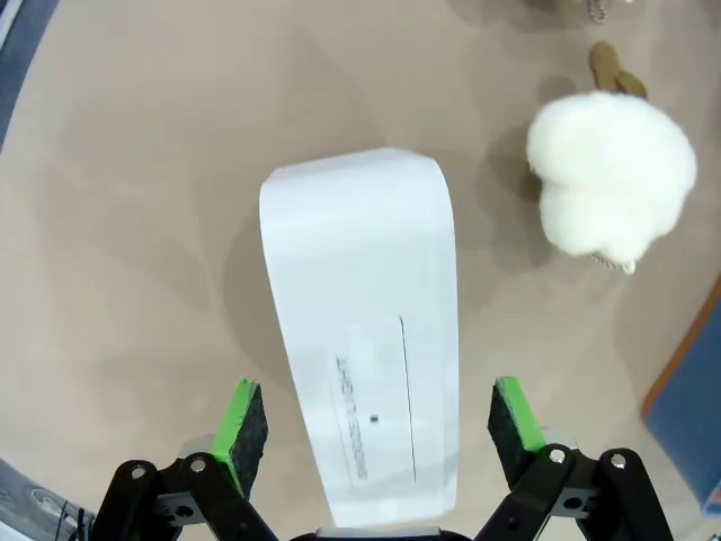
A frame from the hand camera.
- How far are the white round-cornered plastic digital clock located at x=361, y=327 and the worktop located at x=136, y=225 from each other? Give it in centimeters. Digits only.
= 11.4
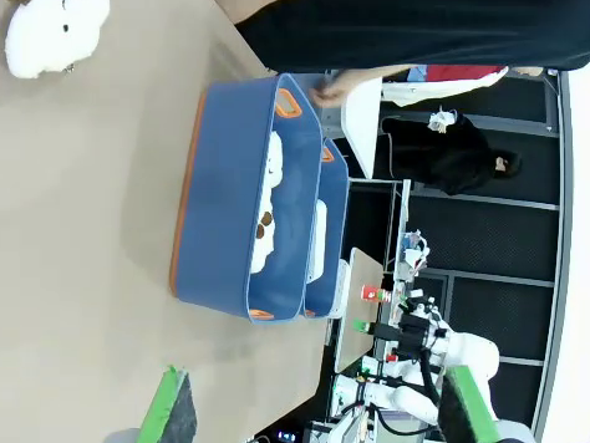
- How far are the baskets located at x=224, y=198 and the spot at x=357, y=329 from each other? Give it in centimeters. Digits only.
= 191.5
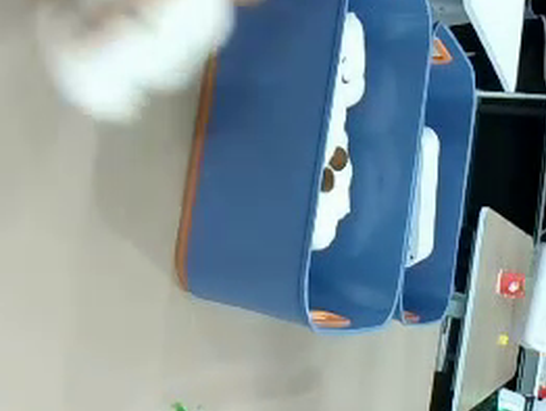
- How far are the spot at x=40, y=155 and the bins located at x=278, y=157 from each other? Give it in centimeters. Digits only.
= 14.8
